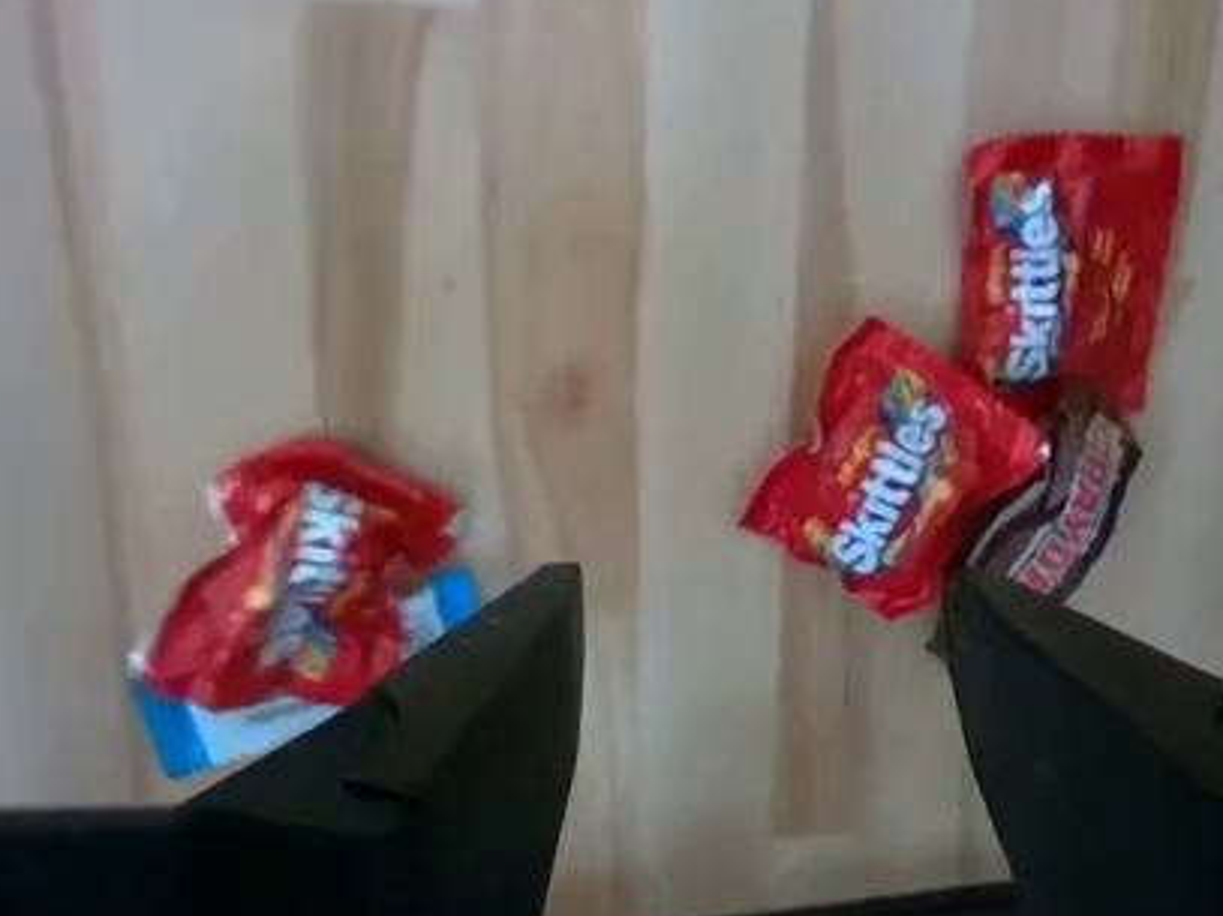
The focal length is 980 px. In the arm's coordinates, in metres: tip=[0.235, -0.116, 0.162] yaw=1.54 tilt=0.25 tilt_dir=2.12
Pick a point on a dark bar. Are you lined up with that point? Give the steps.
Dark bar: pixel (1056, 503)
Where the gripper would land: (594, 382)
Gap right in the picture ≈ 0.128 m
Gap up in the picture ≈ -0.035 m
Picture right, in the arm's axes = (cos(yaw), sin(yaw)) = (cos(1.54), sin(1.54)) = (0.031, 1.000)
Picture up, in the arm's axes = (-sin(yaw), cos(yaw)) = (-1.000, 0.031)
Move = gap right · picture right + gap up · picture up = 0.128 · (0.031, 1.000) + (-0.035) · (-1.000, 0.031) = (0.039, 0.127) m
Goal = tip + move = (0.235, -0.116) + (0.039, 0.127) = (0.274, 0.011) m
Distance to move = √(0.039² + 0.127²) = 0.133 m
Lined up (within 0.02 m)? 0.133 ≥ 0.02, so no
